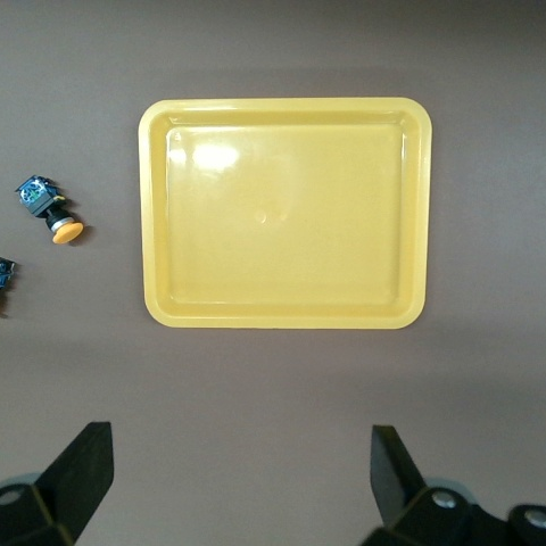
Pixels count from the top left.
what's the forward distance to the yellow tray at pixel column 286, row 214 from the fingertips along the approach axis
In cm, please. No need to be exact.
Around 39 centimetres to go.

Seen from my wrist camera, is the yellow tray at pixel column 286, row 214 above or below my line, and how far in cm? No need to be exact.
That's 9 centimetres up, gripper frame.

Does the yellow tray at pixel column 286, row 214 appear on the left or right relative to the tool tip?
I'm going with right.

